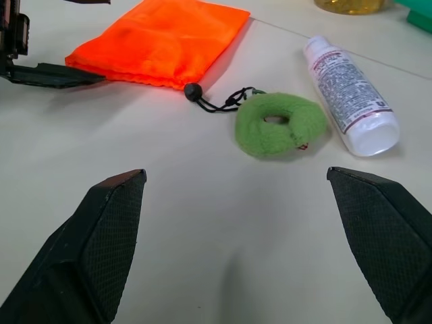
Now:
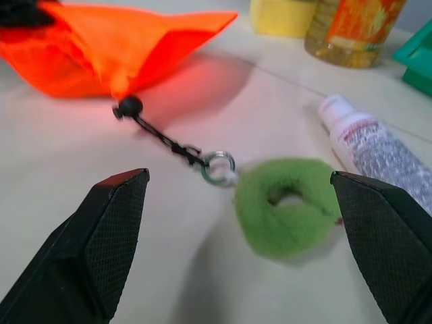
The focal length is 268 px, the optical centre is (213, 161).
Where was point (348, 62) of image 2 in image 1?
[353, 9]
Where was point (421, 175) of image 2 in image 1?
[357, 85]
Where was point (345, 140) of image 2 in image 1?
[314, 69]
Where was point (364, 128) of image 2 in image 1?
[327, 58]
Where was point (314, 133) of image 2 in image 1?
[299, 70]
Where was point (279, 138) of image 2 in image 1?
[268, 75]
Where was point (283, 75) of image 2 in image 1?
[286, 27]
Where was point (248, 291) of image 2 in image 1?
[221, 160]
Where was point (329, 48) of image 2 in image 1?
out of view
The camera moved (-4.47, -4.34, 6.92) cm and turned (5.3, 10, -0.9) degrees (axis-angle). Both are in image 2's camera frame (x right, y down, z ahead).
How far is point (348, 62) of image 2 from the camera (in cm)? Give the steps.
Match in image 1: (353, 9)
Lens distortion: small
With the camera's turn undone = (353, 9) rotated by (-5.3, -10, 0.9) degrees = (295, 51)
Parallax in x = 295 - 348 = -53 px
Pixels from centre = 295 - 213 = 82 px
Depth = (focal length * move right - pixels from centre * move ahead) / parallax = (268 * (-4.47) - 82 * 6.92) / (-53) = (-1197.96 - 567.44) / (-53) = -1765.4 / (-53) = 33.3 cm
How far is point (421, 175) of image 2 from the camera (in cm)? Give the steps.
Match in image 1: (357, 85)
Lens distortion: small
With the camera's turn undone = (357, 85) rotated by (-5.3, -10, 0.9) degrees = (300, 117)
Parallax in x = 300 - 421 = -121 px
Pixels from centre = 300 - 213 = 87 px
Depth = (focal length * move right - pixels from centre * move ahead) / parallax = (268 * (-4.47) - 87 * 6.92) / (-121) = (-1197.96 - 602.04) / (-121) = -1800 / (-121) = 14.9 cm
